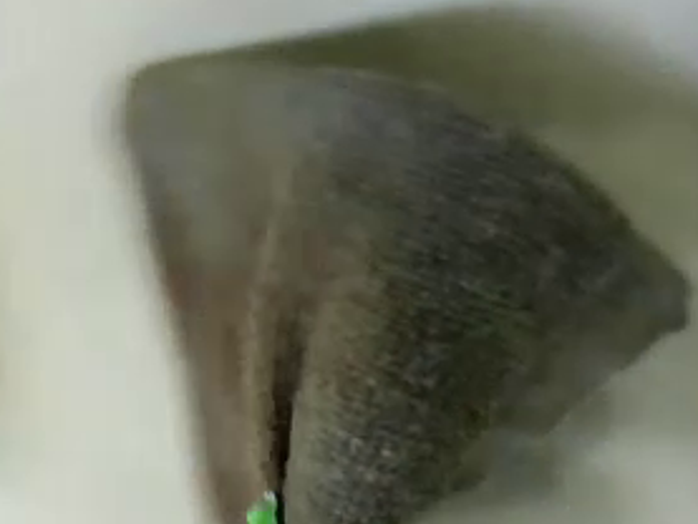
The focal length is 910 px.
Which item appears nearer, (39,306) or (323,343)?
(323,343)

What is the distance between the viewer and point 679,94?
0.560 ft

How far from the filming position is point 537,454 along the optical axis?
21.2 cm

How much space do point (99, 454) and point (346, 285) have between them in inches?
7.16

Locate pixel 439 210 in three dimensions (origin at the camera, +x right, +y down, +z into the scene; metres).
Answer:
(0.013, -0.007, 0.127)

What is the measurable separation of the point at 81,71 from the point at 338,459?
145mm

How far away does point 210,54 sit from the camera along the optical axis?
0.693ft

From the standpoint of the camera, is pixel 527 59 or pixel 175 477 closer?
pixel 527 59

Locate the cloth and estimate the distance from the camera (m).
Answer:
(439, 321), 0.125 m

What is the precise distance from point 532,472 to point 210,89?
0.385ft

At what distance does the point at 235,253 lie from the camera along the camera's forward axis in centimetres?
20.6

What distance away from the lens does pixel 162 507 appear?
0.279m

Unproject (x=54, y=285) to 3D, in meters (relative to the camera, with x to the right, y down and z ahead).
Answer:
(-0.087, 0.007, 0.263)

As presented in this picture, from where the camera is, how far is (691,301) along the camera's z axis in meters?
0.183

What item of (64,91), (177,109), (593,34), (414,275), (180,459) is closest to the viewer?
(414,275)

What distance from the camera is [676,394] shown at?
0.192 m

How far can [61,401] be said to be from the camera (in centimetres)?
28.1

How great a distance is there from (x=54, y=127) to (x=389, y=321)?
0.490 ft
